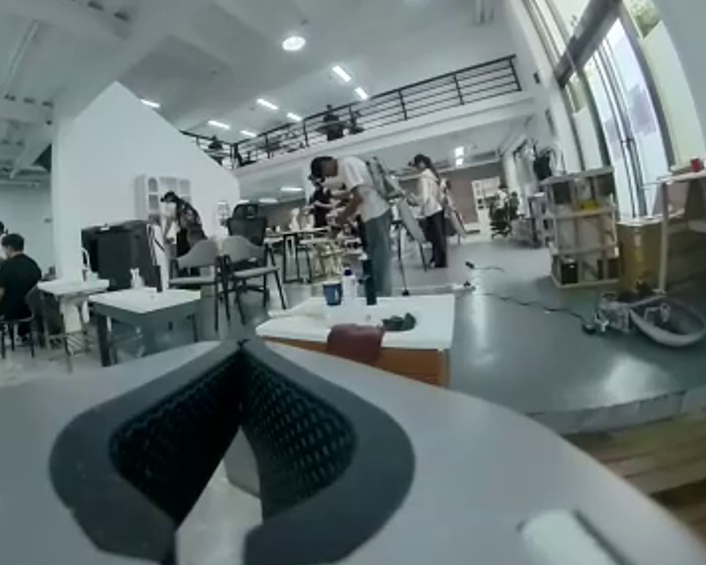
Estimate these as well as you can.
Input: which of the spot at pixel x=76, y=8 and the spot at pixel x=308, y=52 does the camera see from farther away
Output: the spot at pixel x=308, y=52
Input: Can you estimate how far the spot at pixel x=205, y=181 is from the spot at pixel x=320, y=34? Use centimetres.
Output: 482 centimeters
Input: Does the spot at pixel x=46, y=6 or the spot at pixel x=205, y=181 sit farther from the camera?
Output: the spot at pixel x=205, y=181
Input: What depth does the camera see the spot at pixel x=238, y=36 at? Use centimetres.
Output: 520 centimeters
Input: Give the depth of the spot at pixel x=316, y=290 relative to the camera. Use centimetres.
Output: 378 centimeters
